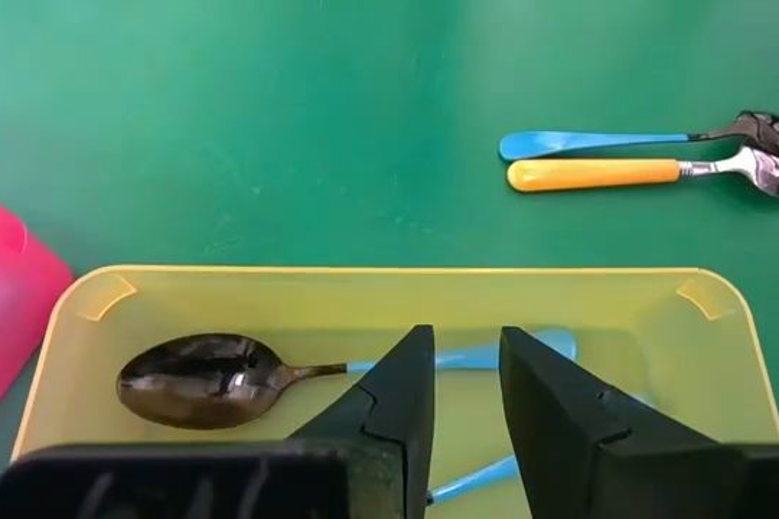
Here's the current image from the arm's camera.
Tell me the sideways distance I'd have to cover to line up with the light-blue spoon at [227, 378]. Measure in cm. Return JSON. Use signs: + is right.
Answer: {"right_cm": -9.1}
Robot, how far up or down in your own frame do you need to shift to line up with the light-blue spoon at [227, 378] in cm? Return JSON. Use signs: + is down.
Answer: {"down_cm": 5.4}
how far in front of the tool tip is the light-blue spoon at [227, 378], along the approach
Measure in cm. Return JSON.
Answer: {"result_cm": 6.6}
